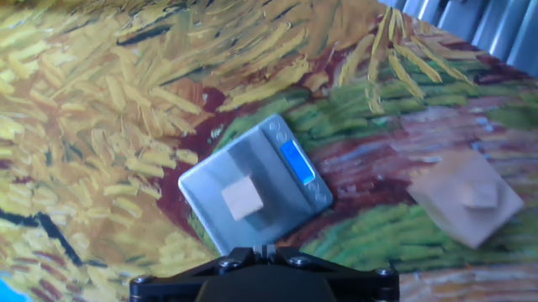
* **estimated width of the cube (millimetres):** 31
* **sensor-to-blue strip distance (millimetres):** 381
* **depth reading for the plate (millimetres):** 379
